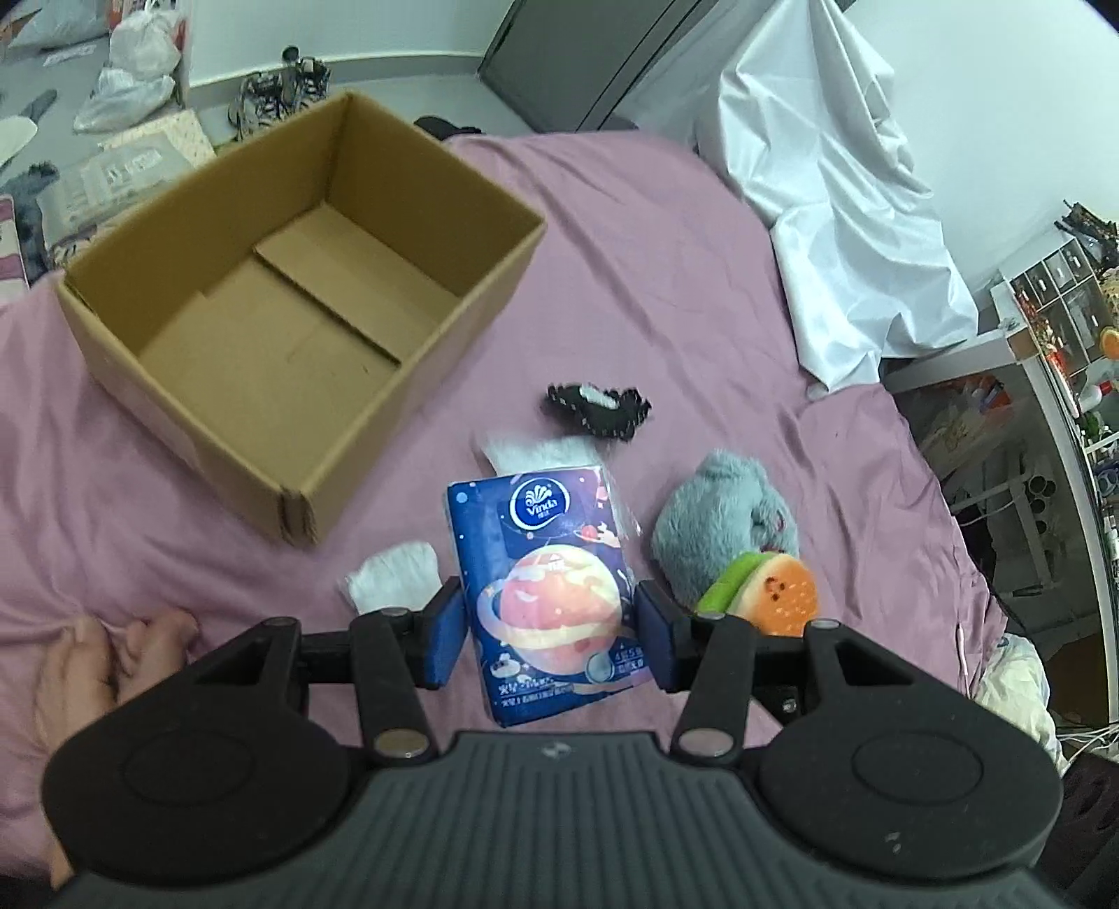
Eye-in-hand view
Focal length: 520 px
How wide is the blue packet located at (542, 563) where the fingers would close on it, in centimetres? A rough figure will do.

My estimate is 4 centimetres.

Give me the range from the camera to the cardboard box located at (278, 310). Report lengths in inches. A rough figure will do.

10 inches.

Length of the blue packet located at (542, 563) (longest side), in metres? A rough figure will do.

Somewhere around 0.07 metres.

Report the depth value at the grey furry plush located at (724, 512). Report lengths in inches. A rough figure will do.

The depth is 11 inches.

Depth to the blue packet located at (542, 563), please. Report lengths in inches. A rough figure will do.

Approximately 5 inches.

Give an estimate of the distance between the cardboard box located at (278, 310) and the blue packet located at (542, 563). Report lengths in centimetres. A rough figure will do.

It's about 23 centimetres.

